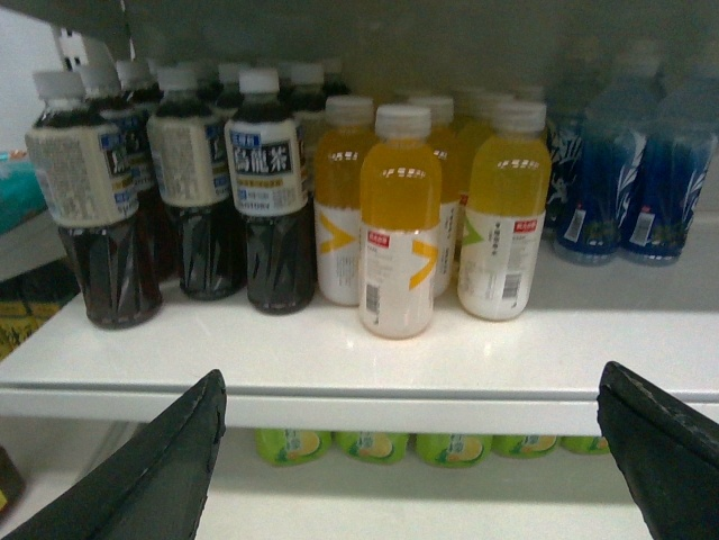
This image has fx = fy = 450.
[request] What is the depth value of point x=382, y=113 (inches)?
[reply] 12.4in from the camera.
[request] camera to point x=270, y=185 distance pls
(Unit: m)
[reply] Roughly 0.352m.
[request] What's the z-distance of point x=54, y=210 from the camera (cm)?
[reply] Somewhere near 34.0cm.
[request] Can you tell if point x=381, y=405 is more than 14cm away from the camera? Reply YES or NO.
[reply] YES.
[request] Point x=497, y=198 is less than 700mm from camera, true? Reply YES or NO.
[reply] YES.
